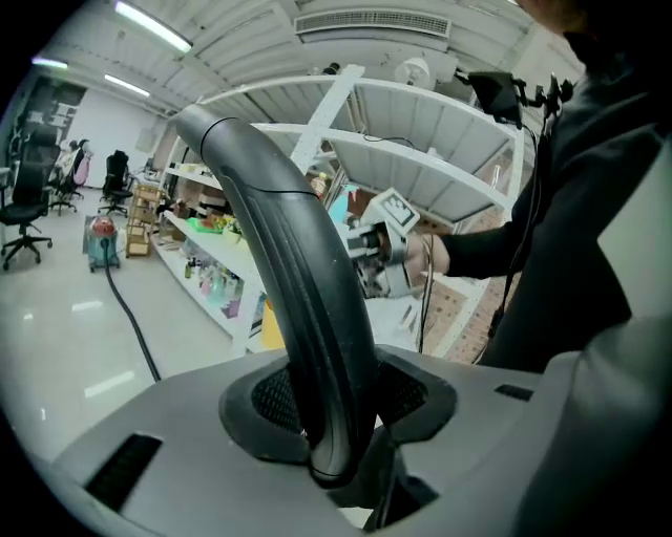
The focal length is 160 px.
### Which one is closer to the lens, the spot at pixel 213,186 or the spot at pixel 335,206, in this image? Reply in plain English.
The spot at pixel 335,206.

### which of the spot at pixel 337,136 and the spot at pixel 397,296 does the camera see from farther away
Reply in plain English.
I'd go with the spot at pixel 337,136.

### Which of the spot at pixel 195,302 and the spot at pixel 198,180 is the camera farther from? Reply in plain English.
The spot at pixel 195,302.

### The spot at pixel 373,249 is how far from the camera in mm? Reply in plain English.
Approximately 212 millimeters.

### Work out how far the spot at pixel 198,180 is from the spot at pixel 337,136. Give it in mm. Reply in plain English.
I get 1104 millimeters.

